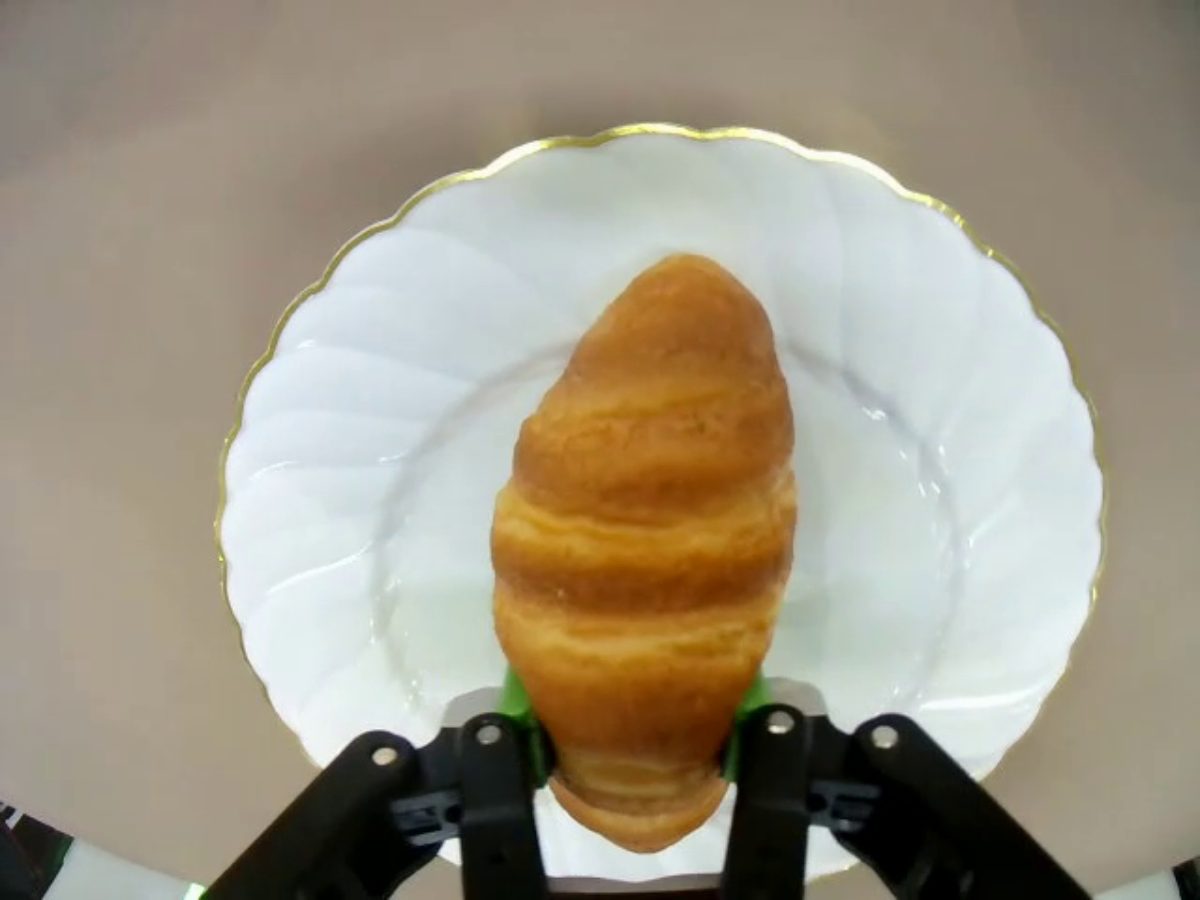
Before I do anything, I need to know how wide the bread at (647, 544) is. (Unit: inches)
2.1in.

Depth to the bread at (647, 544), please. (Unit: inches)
4.2in.

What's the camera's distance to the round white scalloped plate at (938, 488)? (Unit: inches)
5.4in.

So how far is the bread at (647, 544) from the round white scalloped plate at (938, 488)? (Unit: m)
0.073m.

